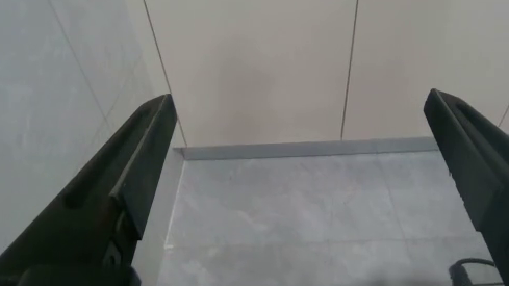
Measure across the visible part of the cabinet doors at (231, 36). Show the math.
Physical size ≈ 38.5 cm
Edges: (156, 36), (352, 36)
Size in the image = 352 − 156 = 196 px
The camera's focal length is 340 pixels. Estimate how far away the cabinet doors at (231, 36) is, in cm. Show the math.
Distance from the camera = focal length × physical size ÷ size in the image = 340 × 38.5 ÷ 196 = 66.8 cm
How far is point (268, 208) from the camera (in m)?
0.84
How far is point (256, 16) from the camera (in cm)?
64.5
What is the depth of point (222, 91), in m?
0.75
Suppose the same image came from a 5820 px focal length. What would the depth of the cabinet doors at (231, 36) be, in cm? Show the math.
Distance from the camera = focal length × physical size ÷ size in the image = 5820 × 38.5 ÷ 196 = 1143.2 cm
